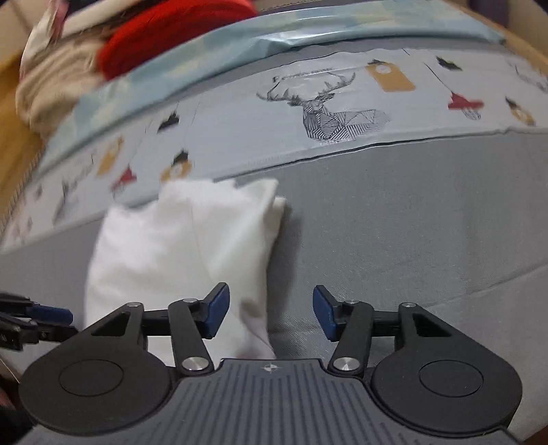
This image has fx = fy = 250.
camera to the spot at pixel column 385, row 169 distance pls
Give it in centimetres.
about 27.4 centimetres

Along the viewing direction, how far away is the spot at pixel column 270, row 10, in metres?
about 0.865 metres

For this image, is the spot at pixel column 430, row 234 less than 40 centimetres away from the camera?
yes

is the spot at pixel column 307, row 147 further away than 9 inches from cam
yes

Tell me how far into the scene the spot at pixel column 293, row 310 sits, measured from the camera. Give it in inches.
about 8.9 inches

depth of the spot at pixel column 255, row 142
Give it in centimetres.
about 36.8 centimetres

